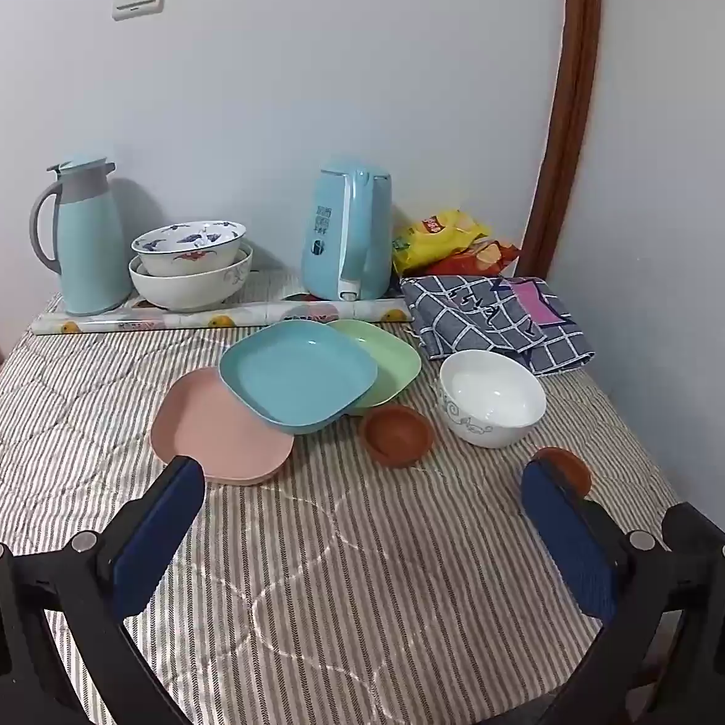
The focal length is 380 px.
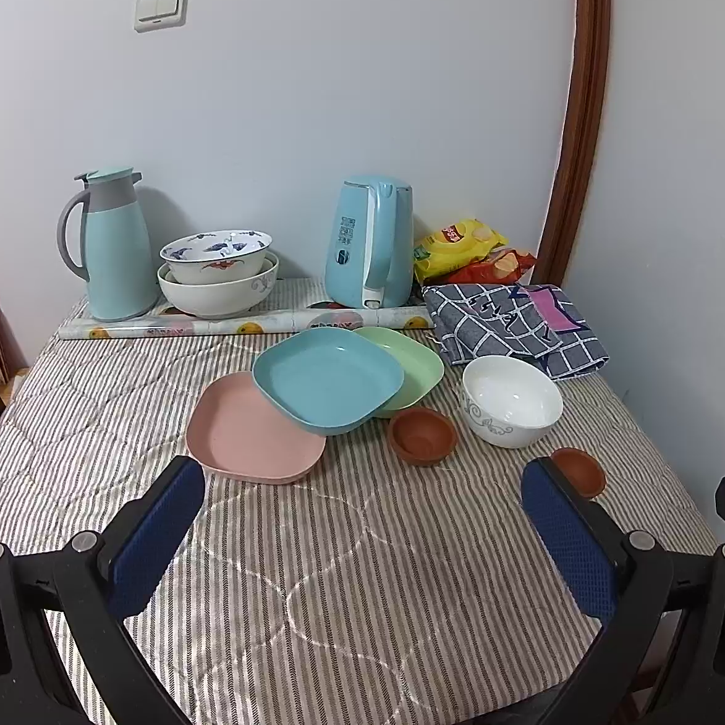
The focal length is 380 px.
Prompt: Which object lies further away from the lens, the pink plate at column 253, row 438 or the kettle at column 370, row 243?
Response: the kettle

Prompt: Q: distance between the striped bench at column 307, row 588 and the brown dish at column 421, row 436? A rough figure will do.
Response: ~20 cm

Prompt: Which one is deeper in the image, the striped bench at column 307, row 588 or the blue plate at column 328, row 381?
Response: the blue plate

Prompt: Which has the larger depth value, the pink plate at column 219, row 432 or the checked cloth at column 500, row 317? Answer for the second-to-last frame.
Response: the checked cloth

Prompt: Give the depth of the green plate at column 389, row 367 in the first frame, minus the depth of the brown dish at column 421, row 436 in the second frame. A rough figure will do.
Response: 7 cm

